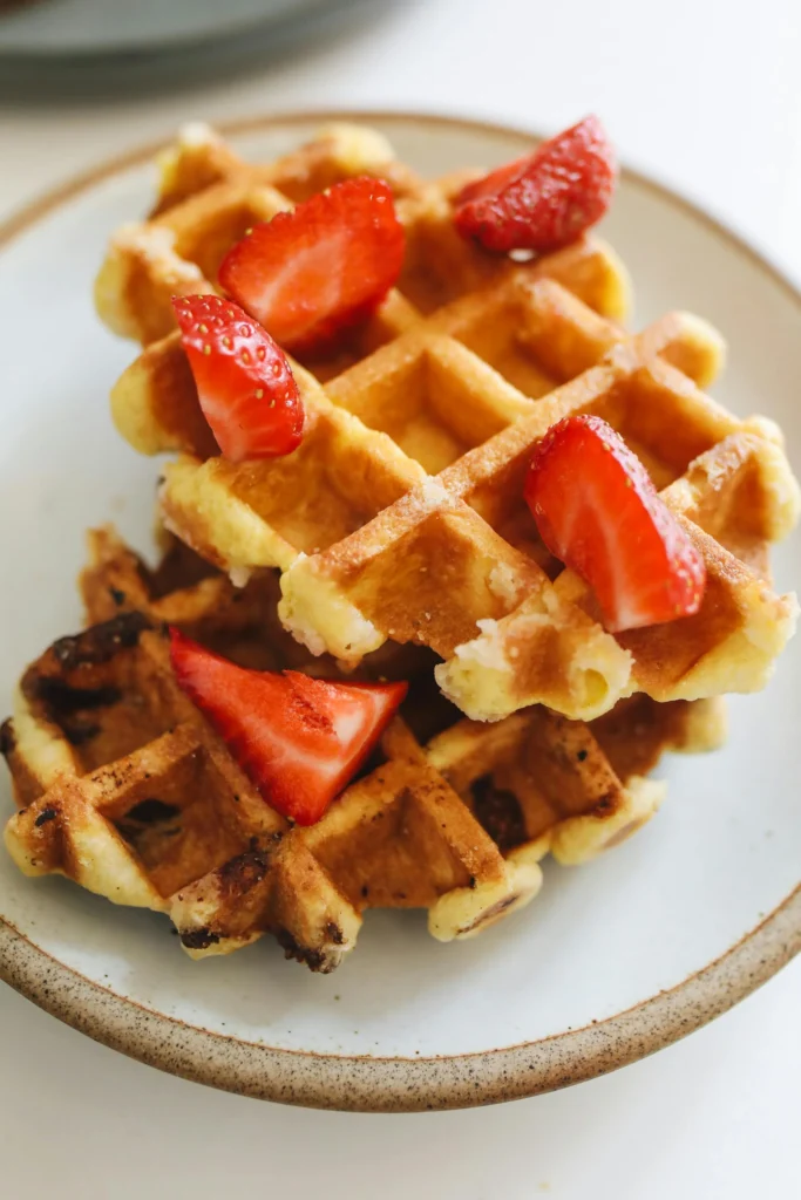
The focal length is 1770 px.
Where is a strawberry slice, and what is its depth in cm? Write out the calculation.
Pixel: (287, 725)
Edge pixels: (174, 669), (361, 761)
Span in pixels = sqrt((361 - 174)^2 + (761 - 669)^2) = 208 px
True span ≈ 3.0 cm
Distance from the camera = focal length * true span / span in pixels = 1770 * 3.0 / 208 = 25.5 cm
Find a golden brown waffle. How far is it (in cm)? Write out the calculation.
Pixel: (286, 182)
Edge pixels: (123, 229), (620, 264)
Span in pixels = sqrt((620 - 123)^2 + (264 - 229)^2) = 498 px
True span ≈ 8.2 cm
Distance from the camera = focal length * true span / span in pixels = 1770 * 8.2 / 498 = 29.1 cm
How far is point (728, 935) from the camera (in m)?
0.263
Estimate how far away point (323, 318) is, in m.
0.276
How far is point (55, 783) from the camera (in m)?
0.258
